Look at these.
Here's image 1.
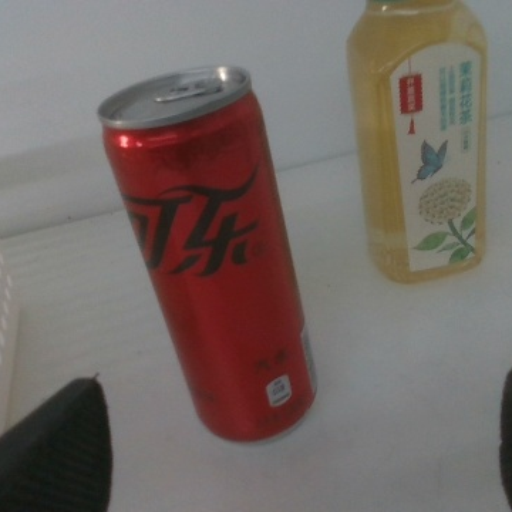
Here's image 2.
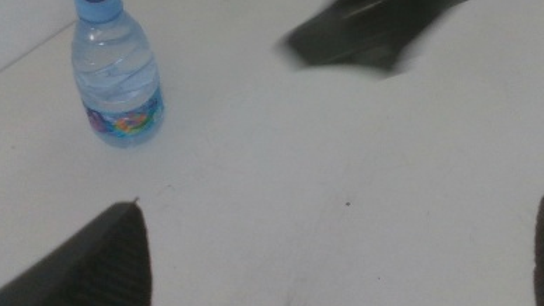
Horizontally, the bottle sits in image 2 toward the left.
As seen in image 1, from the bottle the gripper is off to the left.
